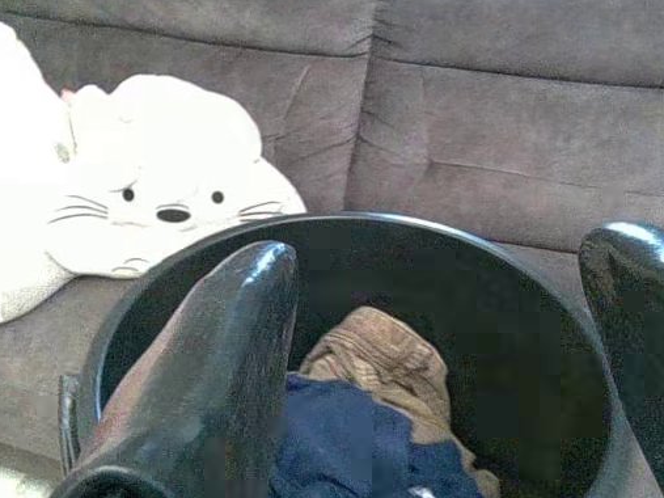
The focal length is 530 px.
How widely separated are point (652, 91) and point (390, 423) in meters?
0.847

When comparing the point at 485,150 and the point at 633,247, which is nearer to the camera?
the point at 633,247

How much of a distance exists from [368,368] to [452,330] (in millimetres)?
83

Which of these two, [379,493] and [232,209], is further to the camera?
[232,209]

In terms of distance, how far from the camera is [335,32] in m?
0.994

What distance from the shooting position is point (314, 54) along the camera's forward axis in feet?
3.327

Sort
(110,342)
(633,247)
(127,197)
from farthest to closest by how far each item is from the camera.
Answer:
(127,197), (110,342), (633,247)

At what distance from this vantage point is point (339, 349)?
17.63 inches

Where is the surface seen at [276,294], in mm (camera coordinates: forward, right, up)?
(83, -9, -7)

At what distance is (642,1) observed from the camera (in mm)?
856

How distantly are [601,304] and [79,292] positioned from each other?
80.6 centimetres

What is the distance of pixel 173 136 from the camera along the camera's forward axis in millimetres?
745

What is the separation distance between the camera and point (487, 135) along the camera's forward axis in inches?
36.65

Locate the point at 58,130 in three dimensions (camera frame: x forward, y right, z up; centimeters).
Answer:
(87.9, -44.7, 19.4)

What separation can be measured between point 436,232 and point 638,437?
1.162ft

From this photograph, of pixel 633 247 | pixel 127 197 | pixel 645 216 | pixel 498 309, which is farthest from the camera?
pixel 645 216

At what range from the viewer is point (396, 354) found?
444mm

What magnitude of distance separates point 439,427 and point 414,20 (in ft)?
2.580

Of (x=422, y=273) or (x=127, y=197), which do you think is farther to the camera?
(x=127, y=197)

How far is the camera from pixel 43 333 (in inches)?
29.22

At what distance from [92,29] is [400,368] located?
101.7cm

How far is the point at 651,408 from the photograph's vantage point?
0.256 ft

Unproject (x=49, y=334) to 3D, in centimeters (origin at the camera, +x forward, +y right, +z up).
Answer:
(74.1, -38.8, -11.7)
